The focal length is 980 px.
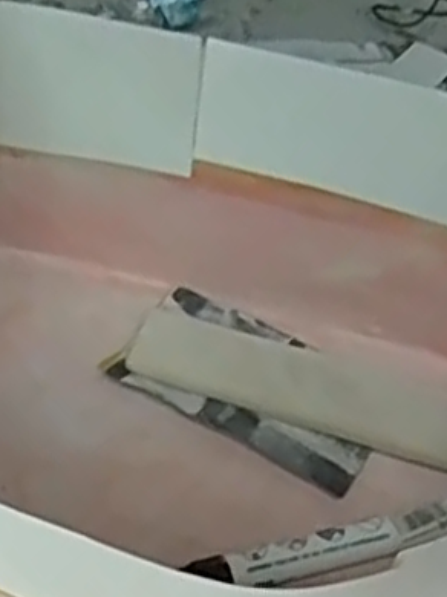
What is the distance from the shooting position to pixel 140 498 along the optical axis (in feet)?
1.252

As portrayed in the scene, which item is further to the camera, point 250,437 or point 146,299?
point 146,299

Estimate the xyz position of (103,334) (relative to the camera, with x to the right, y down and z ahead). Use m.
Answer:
(-0.055, 0.016, 0.448)

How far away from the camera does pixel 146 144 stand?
42.3 centimetres

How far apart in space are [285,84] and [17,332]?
158 mm

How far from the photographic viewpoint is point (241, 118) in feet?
1.337

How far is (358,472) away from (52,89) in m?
0.204

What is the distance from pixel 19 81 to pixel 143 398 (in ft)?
0.467

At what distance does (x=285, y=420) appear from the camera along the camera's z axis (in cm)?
42.1

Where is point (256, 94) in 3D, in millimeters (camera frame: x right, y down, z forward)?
(12, -79, 400)

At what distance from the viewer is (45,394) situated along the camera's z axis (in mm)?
415

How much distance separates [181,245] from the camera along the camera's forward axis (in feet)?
1.502

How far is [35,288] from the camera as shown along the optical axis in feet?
1.523

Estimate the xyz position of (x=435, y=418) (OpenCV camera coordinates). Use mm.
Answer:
(88, 51, 419)

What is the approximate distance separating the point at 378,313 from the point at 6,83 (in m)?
0.192

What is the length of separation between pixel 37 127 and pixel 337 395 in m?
0.172

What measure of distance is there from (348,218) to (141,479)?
140mm

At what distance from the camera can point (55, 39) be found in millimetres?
401

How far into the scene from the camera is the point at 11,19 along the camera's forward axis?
1.305 feet
